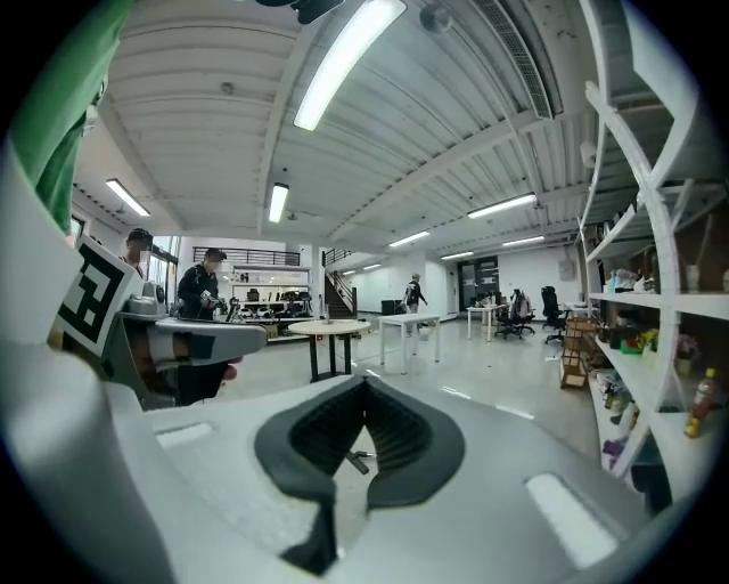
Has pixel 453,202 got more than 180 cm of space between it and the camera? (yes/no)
Yes.
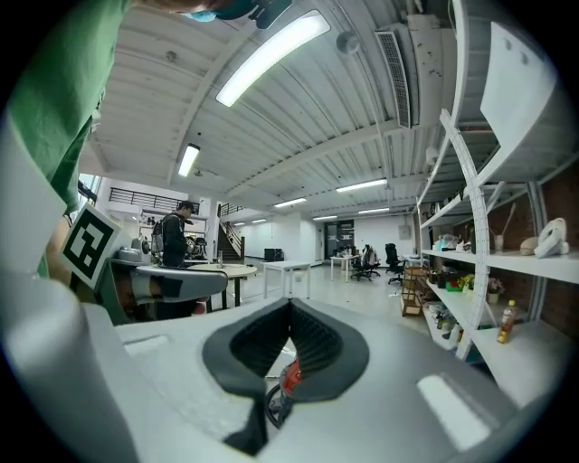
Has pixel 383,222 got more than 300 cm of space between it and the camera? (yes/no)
Yes.
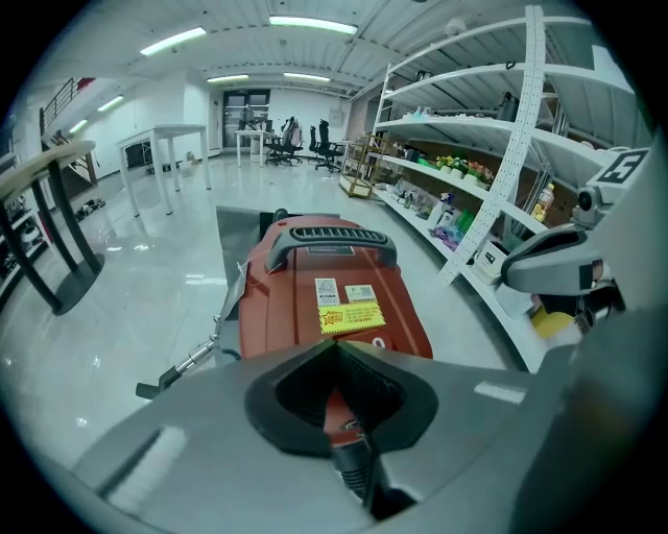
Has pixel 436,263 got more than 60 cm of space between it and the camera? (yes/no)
Yes.
